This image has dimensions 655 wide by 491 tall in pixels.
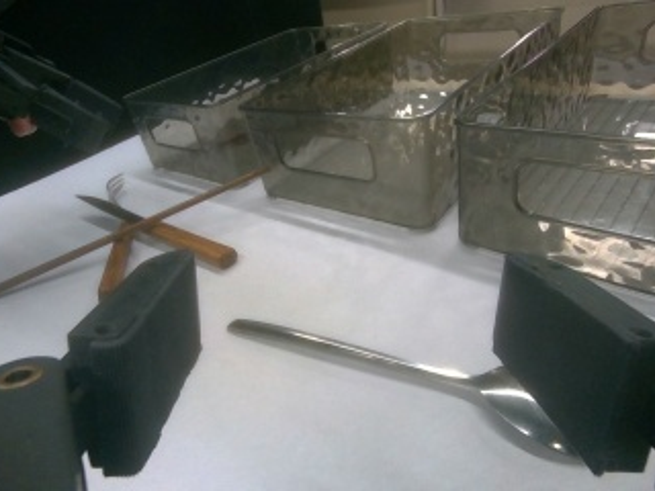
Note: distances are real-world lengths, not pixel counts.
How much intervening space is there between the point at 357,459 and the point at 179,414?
0.086 m

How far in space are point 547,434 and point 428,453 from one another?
0.044m

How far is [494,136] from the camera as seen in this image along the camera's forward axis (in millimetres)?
217

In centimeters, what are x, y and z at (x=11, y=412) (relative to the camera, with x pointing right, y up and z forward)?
(-3.9, -2.0, 5.2)

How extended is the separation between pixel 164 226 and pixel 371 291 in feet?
0.563

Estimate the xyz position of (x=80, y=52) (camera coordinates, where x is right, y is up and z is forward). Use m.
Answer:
(-0.501, 0.393, 0.874)

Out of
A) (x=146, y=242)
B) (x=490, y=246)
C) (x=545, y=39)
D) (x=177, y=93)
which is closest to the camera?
(x=490, y=246)

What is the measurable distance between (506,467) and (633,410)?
0.107 metres

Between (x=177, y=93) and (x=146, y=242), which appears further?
(x=177, y=93)

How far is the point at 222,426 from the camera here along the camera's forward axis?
194mm

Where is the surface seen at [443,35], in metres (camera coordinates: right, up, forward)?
(0.119, 0.216, 0.463)

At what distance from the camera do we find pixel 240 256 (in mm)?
303

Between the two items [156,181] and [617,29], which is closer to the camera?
[617,29]

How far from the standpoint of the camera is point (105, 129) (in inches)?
11.14

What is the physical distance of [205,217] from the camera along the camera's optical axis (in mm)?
357

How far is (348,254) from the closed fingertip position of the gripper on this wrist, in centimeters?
17.2

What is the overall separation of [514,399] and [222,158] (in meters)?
0.294

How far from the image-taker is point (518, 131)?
8.17 inches

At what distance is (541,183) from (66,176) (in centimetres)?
48.7

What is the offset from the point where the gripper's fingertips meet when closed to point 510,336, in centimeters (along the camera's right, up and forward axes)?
(3.7, -1.3, -1.4)

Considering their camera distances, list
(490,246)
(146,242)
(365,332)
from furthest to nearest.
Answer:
(146,242), (490,246), (365,332)

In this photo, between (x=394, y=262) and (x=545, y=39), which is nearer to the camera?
(x=394, y=262)

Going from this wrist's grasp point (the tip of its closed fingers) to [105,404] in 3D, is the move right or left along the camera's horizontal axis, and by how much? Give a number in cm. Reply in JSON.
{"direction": "left", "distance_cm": 3.6}

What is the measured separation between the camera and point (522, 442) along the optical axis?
6.63 inches

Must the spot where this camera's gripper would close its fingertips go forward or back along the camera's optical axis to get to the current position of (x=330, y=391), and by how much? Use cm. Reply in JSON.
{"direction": "forward", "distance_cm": 8.8}

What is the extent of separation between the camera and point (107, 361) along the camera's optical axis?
62 mm

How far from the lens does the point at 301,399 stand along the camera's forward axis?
0.199 m
